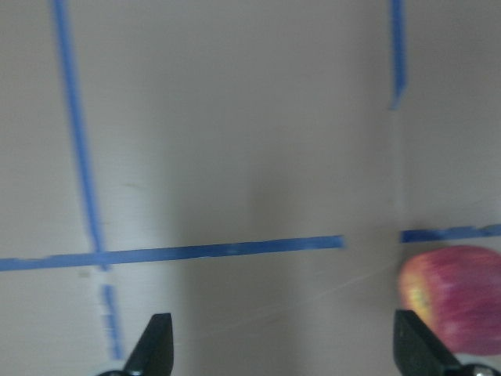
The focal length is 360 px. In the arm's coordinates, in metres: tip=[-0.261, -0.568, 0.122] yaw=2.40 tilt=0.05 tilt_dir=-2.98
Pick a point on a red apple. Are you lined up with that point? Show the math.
Red apple: pixel (449, 285)
Spot straight below the gripper: (264, 249)
Offset right in the image ≈ 0.116 m
Offset up in the image ≈ -0.012 m
Image right, in the arm's axes = (cos(yaw), sin(yaw)) = (cos(2.40), sin(2.40)) = (-0.737, 0.675)
Image up, in the arm's axes = (-sin(yaw), cos(yaw)) = (-0.675, -0.737)
Move = offset right * image right + offset up * image up = 0.116 * (-0.737, 0.675) + (-0.012) * (-0.675, -0.737) = (-0.077, 0.087) m
Target = tip + move = (-0.261, -0.568) + (-0.077, 0.087) = (-0.338, -0.481) m
Length of the move = sqrt((-0.077)^2 + 0.087^2) = 0.116 m
Lined up (within 0.02 m)? 0.116 >= 0.02, so no
